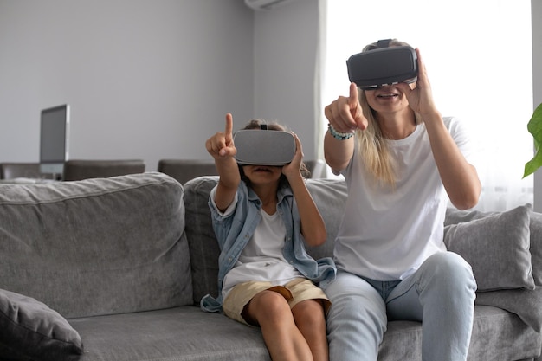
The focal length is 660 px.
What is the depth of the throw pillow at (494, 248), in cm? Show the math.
Edge pixels: (444, 242), (530, 242)
True size ≈ 22.9 cm
Apparent size = 530 − 444 = 86 px
Distance from the camera = focal length × true size ÷ apparent size = 660 × 22.9 ÷ 86 = 175.7 cm
